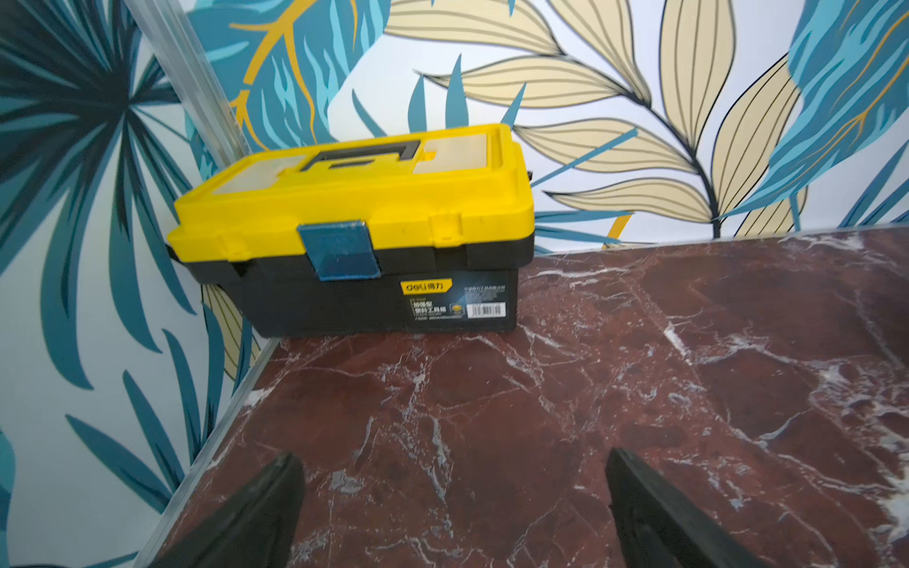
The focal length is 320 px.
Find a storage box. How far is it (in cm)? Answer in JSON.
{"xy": [374, 235], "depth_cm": 28.2}
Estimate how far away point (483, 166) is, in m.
0.278
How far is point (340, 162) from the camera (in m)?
0.339
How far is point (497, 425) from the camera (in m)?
0.291
